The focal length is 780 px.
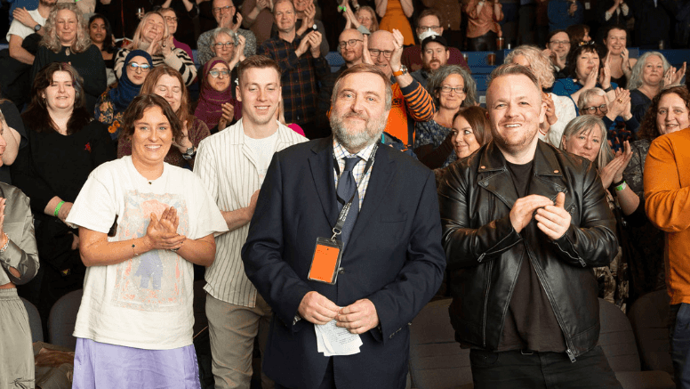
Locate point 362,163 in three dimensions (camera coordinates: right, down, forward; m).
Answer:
(0.05, -0.09, 2.23)

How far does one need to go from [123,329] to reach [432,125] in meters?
1.94

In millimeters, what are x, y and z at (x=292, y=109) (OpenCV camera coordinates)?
(-279, -433, 4050)

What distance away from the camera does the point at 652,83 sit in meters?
4.68

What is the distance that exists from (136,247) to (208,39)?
2659 millimetres

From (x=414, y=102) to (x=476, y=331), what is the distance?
1.64 m

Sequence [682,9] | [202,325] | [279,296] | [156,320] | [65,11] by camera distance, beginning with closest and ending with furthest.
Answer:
[279,296] < [156,320] < [202,325] < [65,11] < [682,9]

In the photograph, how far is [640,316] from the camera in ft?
11.1

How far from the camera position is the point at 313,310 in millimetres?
1994

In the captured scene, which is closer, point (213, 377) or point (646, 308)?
point (213, 377)

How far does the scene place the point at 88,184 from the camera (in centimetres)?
245

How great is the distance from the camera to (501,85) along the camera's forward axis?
2285 mm

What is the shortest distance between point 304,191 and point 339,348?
442mm

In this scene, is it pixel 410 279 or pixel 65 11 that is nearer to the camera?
pixel 410 279

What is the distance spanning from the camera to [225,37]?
4354 mm

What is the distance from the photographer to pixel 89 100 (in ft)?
13.3

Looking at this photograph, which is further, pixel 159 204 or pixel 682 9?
pixel 682 9

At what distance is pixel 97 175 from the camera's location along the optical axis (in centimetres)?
248

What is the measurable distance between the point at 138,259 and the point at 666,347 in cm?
221

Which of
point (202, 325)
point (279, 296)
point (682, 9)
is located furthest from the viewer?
point (682, 9)

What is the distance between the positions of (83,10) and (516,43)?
6248 mm

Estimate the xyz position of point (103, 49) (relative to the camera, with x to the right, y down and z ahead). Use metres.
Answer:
(-1.75, -1.05, 5.61)

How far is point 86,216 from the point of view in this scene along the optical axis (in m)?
2.41
